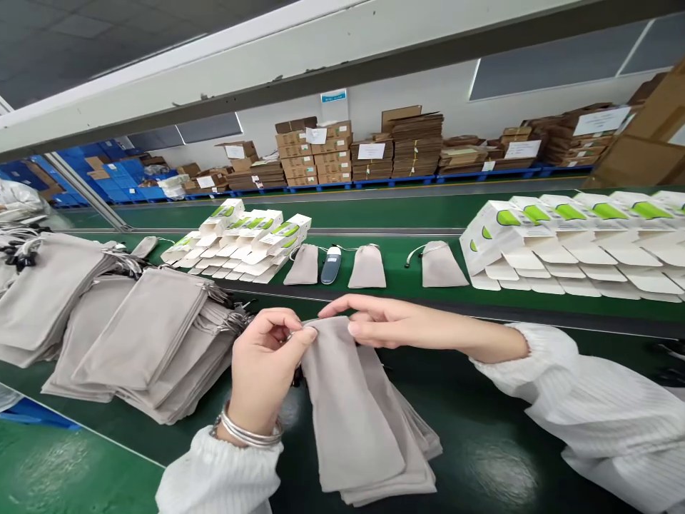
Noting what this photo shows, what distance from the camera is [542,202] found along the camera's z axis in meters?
0.567

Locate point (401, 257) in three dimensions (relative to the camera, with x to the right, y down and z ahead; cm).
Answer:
(14.5, 0.4, 62.3)

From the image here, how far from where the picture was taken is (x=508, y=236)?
0.491 m

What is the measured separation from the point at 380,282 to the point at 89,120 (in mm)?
618

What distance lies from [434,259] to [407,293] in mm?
139

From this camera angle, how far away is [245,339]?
0.683 ft

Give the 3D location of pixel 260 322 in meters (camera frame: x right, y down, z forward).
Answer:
(-0.085, 0.090, 0.220)

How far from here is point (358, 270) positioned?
54.9 centimetres

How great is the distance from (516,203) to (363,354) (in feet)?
1.784

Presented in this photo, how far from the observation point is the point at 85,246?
249mm

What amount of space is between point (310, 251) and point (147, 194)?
549.7 centimetres

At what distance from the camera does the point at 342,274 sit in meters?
0.563

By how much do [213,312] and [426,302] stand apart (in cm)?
39.0

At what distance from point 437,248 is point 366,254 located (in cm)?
16.7

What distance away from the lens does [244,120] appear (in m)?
4.071

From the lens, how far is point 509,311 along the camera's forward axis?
0.453m

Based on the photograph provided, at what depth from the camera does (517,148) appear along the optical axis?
9.871 feet

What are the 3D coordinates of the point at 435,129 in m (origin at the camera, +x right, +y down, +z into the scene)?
(0.981, -1.834, 2.712)
